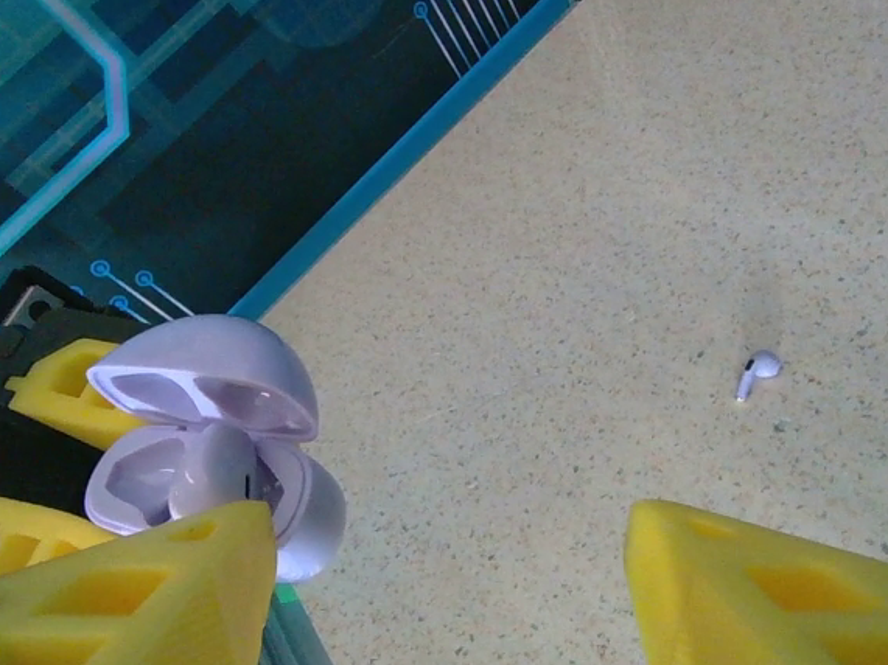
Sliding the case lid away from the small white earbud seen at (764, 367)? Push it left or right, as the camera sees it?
Left
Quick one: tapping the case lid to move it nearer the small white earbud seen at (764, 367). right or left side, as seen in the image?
Left
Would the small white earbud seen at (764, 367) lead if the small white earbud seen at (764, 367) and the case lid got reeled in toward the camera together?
No
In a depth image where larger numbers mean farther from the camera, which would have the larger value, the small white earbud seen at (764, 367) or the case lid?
The small white earbud
